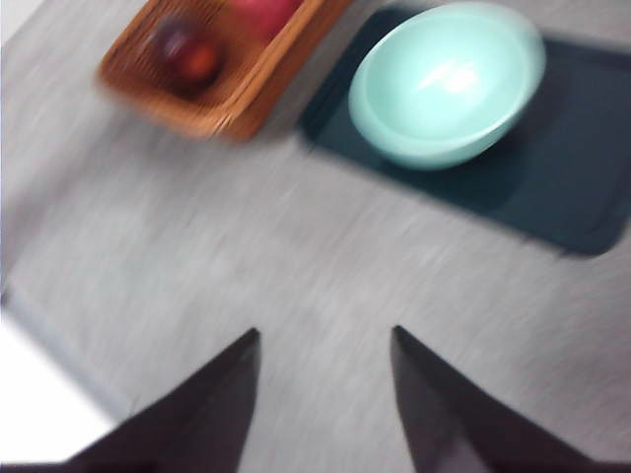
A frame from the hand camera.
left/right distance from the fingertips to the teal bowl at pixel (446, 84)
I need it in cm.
right by 10.0 cm
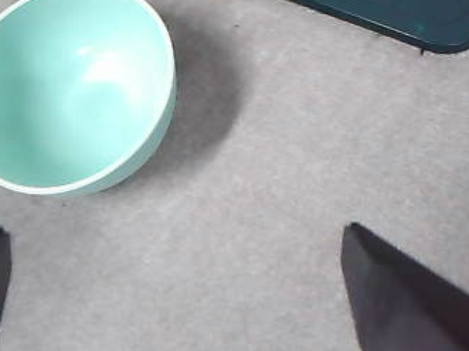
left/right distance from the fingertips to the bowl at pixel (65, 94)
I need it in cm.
left by 6.6 cm
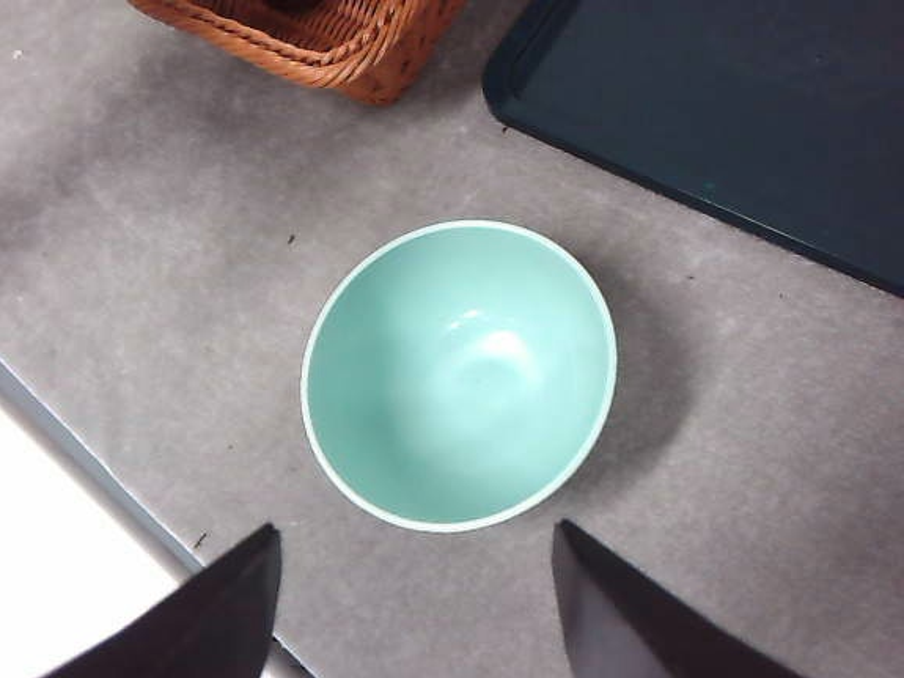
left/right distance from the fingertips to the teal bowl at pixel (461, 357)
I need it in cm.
right by 2.1 cm
